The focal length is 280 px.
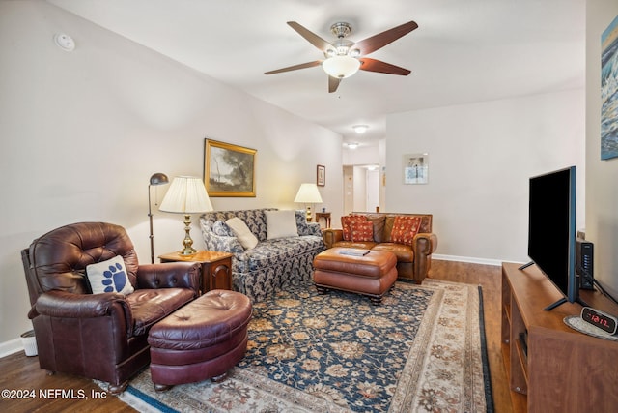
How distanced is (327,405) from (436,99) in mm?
4499

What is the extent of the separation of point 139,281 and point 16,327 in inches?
34.7

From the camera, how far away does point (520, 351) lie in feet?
4.88

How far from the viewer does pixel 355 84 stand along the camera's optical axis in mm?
3857

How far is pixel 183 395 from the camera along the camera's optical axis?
5.33 feet

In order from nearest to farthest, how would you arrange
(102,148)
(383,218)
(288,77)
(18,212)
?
1. (18,212)
2. (102,148)
3. (288,77)
4. (383,218)

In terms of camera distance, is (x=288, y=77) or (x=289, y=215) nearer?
(x=288, y=77)

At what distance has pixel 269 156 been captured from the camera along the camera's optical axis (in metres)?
4.79

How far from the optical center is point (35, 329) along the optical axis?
5.83 feet

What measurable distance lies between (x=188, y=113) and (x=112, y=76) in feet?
2.84

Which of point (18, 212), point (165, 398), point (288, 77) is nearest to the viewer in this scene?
point (165, 398)

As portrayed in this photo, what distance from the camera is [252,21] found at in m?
2.45

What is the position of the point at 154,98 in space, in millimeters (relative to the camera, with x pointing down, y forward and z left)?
(-1148, 3021, 1645)

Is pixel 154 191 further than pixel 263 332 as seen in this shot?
Yes

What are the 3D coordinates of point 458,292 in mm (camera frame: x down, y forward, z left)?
(995, 3297, -1728)

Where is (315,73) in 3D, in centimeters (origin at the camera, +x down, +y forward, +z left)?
(-163, 349, -8)

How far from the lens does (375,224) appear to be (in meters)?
4.25

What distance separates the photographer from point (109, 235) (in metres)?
2.23

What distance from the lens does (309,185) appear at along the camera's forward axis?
525 centimetres

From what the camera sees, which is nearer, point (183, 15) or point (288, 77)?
point (183, 15)

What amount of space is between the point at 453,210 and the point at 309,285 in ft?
9.79

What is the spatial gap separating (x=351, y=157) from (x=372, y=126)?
8.44 ft

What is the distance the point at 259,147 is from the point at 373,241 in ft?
7.53
